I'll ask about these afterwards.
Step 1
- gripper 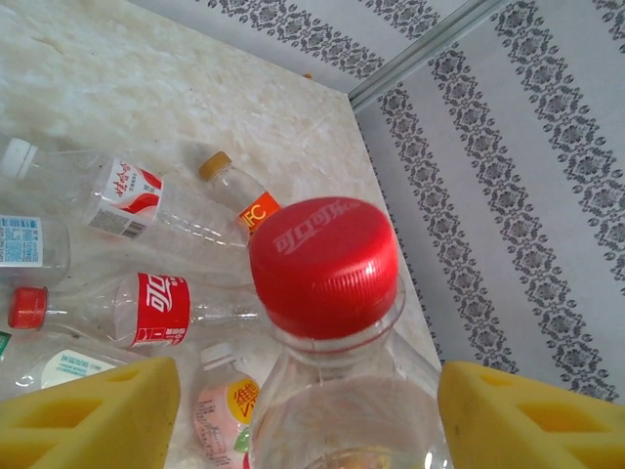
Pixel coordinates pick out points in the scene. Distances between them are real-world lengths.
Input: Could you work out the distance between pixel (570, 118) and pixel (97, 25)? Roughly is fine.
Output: 72 cm
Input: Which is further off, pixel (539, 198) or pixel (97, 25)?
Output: Pixel (539, 198)
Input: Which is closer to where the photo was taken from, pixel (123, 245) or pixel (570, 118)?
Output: Pixel (123, 245)
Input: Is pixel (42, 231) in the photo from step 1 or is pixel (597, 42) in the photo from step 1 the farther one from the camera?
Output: Pixel (597, 42) in the photo from step 1
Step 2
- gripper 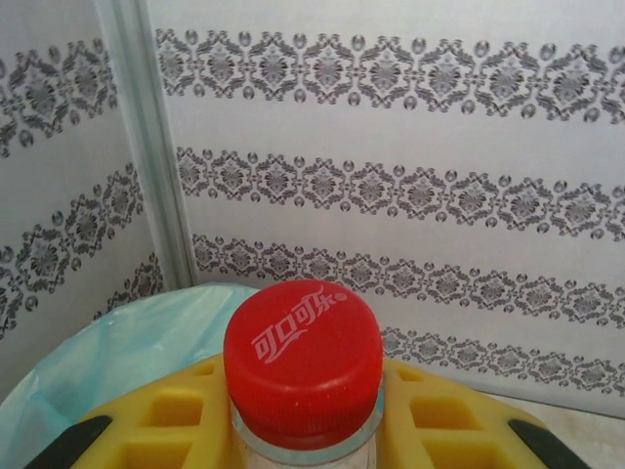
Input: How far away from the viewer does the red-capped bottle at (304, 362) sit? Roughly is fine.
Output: 6 cm
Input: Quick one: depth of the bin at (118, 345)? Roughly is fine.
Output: 34 cm
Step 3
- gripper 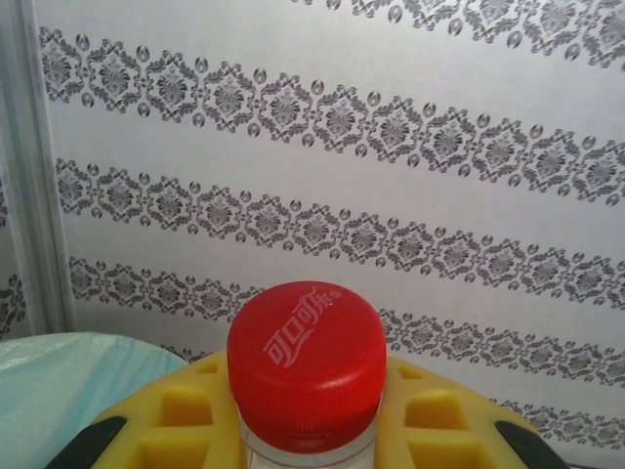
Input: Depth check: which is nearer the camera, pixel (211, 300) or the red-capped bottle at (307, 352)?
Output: The red-capped bottle at (307, 352)
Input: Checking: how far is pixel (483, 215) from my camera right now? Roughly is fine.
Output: 46 cm
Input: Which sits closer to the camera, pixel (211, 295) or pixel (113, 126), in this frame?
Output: Pixel (113, 126)
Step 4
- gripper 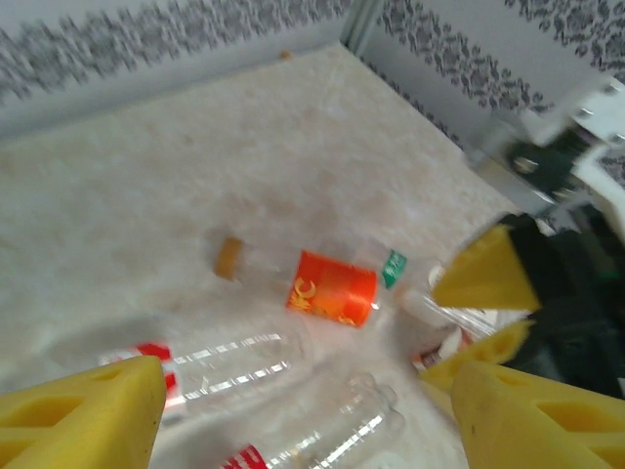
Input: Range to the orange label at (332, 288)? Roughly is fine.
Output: 35 cm
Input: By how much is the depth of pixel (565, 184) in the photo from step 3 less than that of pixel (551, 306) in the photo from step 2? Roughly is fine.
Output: 8 cm
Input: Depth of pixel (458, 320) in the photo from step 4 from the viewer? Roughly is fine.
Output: 38 cm
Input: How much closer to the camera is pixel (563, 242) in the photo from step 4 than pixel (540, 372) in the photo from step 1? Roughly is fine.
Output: 52 cm
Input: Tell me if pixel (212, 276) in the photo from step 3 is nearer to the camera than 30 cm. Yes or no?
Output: No
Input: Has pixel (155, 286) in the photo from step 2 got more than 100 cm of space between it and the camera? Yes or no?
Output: No
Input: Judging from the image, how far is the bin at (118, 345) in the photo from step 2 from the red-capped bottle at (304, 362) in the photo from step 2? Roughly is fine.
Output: 33 cm
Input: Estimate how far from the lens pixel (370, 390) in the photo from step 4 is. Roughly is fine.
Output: 37 cm
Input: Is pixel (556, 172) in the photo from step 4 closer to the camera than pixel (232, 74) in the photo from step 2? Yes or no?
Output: Yes
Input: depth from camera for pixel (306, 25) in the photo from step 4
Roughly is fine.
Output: 62 cm
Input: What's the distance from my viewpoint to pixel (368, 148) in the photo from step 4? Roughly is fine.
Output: 55 cm
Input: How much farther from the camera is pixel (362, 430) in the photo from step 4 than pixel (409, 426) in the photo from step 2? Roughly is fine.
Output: 28 cm
